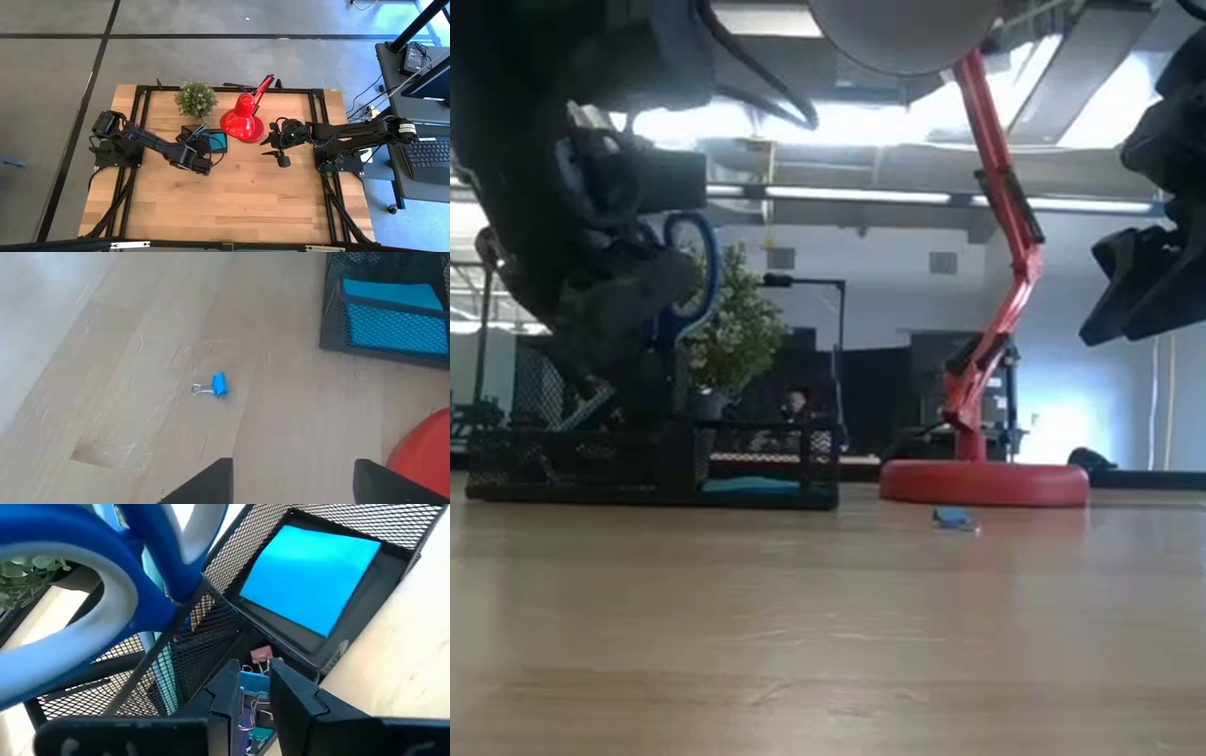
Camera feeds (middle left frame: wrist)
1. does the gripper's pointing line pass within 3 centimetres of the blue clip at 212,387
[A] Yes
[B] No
[B] No
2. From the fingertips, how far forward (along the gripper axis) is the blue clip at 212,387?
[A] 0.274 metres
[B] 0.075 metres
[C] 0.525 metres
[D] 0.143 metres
[D] 0.143 metres
